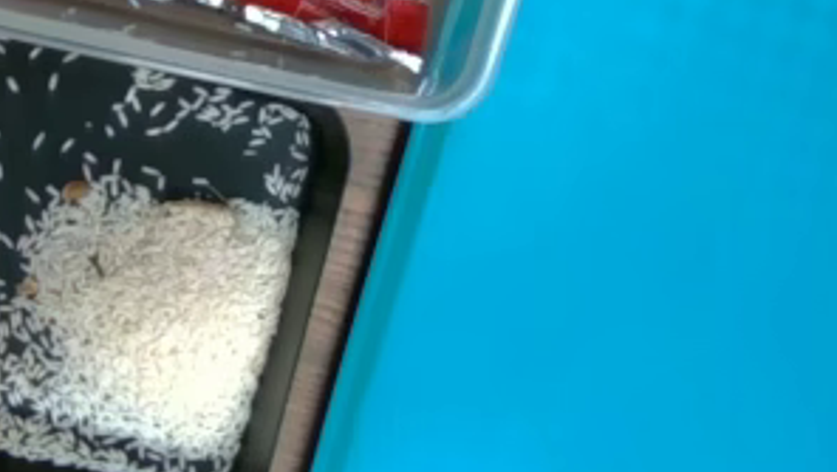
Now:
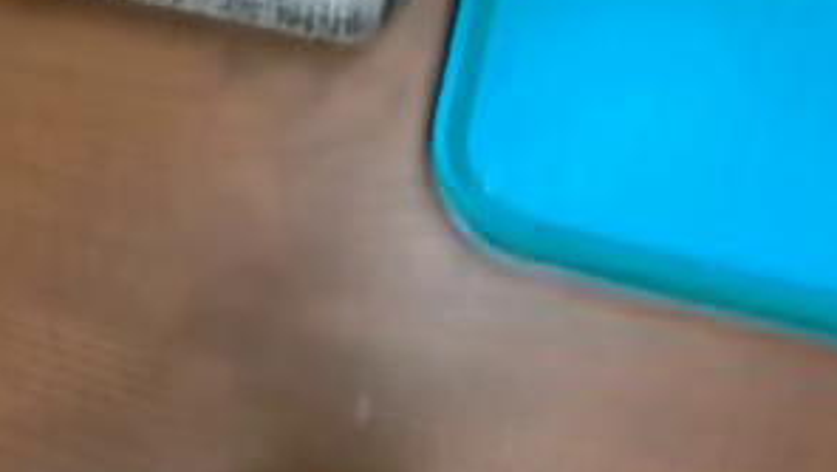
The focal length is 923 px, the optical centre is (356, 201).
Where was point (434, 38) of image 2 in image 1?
out of view
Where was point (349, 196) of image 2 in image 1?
out of view
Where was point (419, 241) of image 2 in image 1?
out of view
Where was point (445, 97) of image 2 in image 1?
out of view
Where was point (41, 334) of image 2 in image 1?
out of view
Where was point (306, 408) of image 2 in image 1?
out of view
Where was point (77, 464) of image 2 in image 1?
out of view
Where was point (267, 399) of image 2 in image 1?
out of view
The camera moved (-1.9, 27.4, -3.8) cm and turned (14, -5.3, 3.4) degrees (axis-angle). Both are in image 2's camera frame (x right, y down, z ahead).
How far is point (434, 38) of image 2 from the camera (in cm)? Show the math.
In image 1: out of view, so can't triangulate
Depth by eye ≈ 38.0 cm
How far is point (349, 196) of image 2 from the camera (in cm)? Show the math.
In image 1: out of view, so can't triangulate
Depth by eye ≈ 37.6 cm
